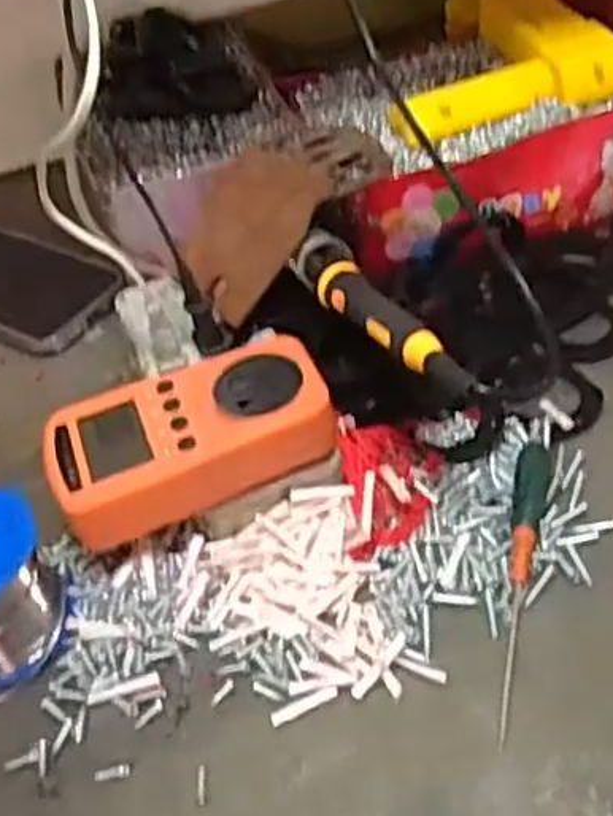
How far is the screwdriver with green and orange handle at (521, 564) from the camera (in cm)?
41.3
